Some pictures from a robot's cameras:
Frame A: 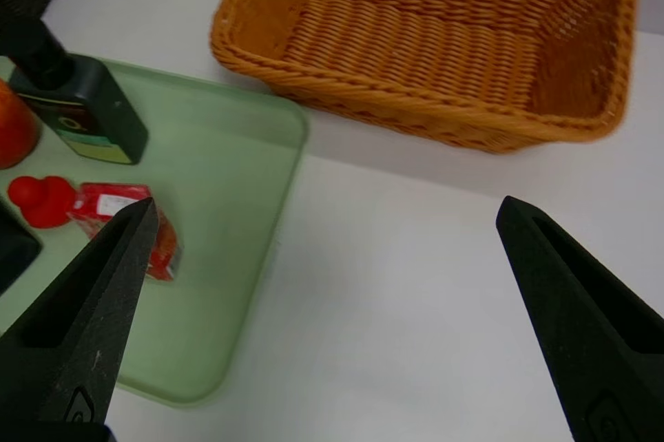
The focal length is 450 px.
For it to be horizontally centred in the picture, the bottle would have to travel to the right.
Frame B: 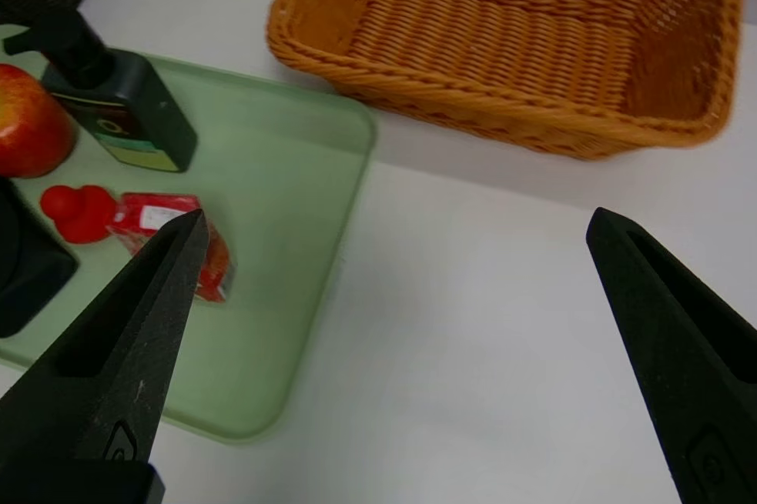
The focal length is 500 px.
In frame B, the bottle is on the left.
